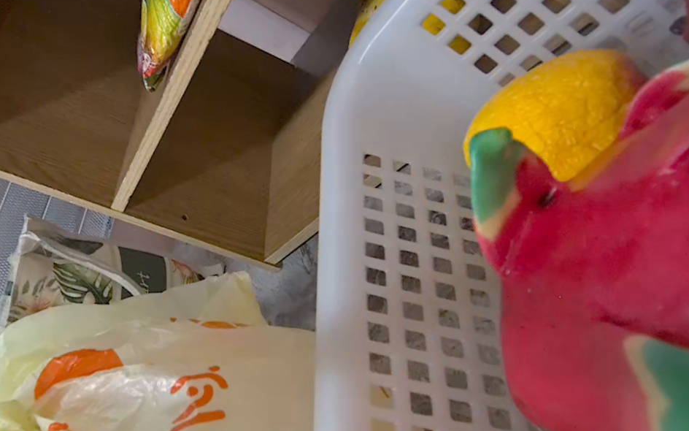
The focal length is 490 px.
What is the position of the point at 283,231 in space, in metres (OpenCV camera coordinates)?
(-0.058, 0.014, 0.451)

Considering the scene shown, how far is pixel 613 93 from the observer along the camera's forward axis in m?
0.187

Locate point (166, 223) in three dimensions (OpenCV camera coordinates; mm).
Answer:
(-160, 7, 417)

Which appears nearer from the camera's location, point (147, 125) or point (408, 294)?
point (408, 294)

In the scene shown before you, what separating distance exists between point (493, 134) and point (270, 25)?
0.550 meters

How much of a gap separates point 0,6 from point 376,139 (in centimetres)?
36.8

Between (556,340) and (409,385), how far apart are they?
0.061 m

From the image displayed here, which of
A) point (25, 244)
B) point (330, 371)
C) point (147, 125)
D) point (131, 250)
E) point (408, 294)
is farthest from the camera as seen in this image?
point (131, 250)

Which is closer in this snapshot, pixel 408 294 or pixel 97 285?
pixel 408 294

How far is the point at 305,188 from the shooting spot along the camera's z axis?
0.436 meters

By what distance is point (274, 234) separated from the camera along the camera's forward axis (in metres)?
0.462

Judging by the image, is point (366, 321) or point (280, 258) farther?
point (280, 258)

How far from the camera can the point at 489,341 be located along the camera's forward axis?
20.2 centimetres

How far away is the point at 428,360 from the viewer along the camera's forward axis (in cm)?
18.8

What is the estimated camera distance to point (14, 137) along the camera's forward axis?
1.172 ft

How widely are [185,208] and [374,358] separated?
30.1 centimetres

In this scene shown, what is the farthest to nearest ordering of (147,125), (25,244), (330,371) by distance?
(25,244), (147,125), (330,371)

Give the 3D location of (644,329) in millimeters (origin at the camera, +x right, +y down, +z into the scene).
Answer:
(55, 21, 113)

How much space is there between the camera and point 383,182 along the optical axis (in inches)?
8.69

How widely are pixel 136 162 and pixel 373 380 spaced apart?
0.245m

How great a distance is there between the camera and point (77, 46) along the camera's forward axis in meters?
0.431

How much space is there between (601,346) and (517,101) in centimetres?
10.0

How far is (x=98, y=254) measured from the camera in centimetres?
49.5
